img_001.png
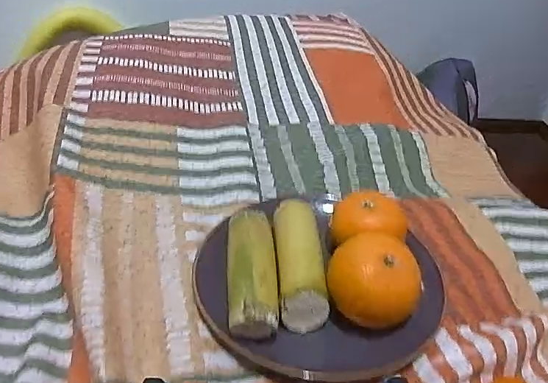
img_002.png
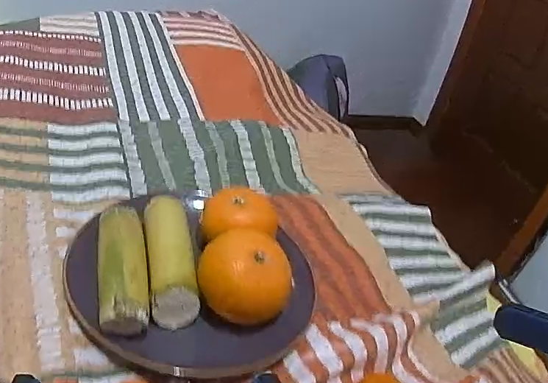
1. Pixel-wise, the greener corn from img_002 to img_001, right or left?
Right.
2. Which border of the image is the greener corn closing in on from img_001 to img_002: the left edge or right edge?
Left edge.
